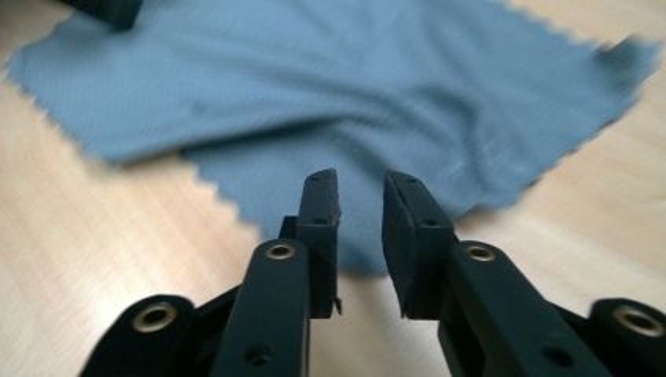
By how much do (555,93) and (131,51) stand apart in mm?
221

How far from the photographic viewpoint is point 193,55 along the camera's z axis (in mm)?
177

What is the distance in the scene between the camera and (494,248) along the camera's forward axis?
0.070 m

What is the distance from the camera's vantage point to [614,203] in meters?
0.140

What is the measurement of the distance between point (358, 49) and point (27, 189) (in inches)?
6.44

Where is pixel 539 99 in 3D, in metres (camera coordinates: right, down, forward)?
(0.102, -0.044, 0.168)

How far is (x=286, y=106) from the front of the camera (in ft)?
0.499

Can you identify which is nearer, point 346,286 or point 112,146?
point 346,286

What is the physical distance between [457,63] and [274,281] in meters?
0.160

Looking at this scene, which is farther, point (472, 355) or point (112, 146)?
point (112, 146)

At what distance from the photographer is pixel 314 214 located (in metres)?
0.077

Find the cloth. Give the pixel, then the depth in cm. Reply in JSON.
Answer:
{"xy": [330, 87], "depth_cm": 16.1}

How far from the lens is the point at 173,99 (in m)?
0.163

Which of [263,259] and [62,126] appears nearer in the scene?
[263,259]

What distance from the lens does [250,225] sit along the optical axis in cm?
12.8

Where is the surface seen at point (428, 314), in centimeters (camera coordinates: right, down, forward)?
(2.1, 2.9, 7.7)

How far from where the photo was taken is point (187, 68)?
173 mm

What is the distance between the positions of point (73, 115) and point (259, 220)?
11.2cm
